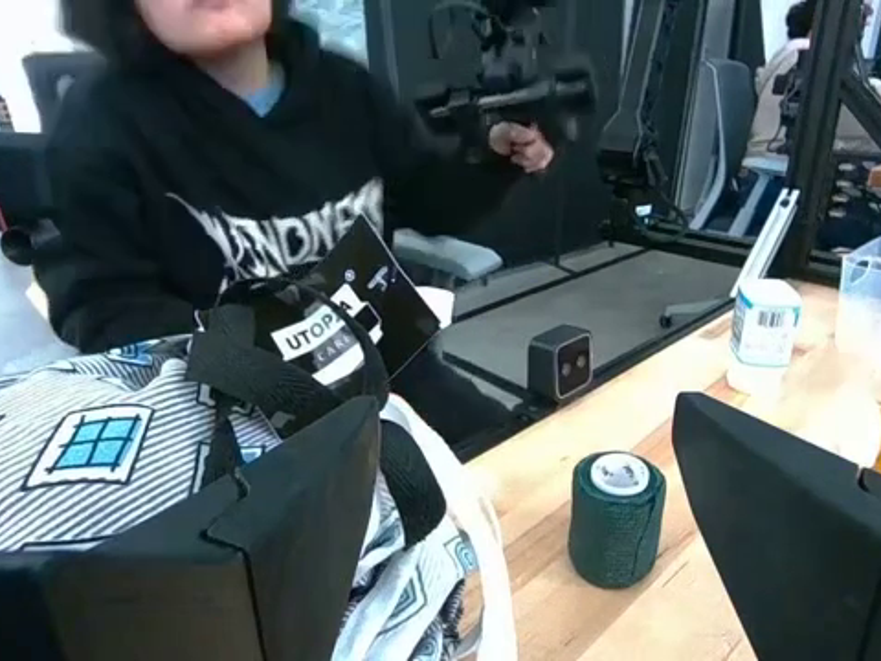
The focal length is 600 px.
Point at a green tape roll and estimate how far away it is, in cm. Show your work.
Position in the image: (619, 483)
Opposite edges: (612, 588), (621, 453)
Size in the image = √((621 − 612)² + (588 − 453)²) = 135 px
True size ≈ 6.7 cm
Distance from the camera = focal length × true size ÷ size in the image = 600 × 6.7 ÷ 135 = 29.8 cm
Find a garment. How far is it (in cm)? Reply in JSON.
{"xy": [850, 138], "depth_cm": 66.5}
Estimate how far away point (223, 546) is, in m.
0.057
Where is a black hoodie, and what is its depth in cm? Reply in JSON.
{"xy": [211, 193], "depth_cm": 54.5}
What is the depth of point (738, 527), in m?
0.085
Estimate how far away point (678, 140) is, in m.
4.037
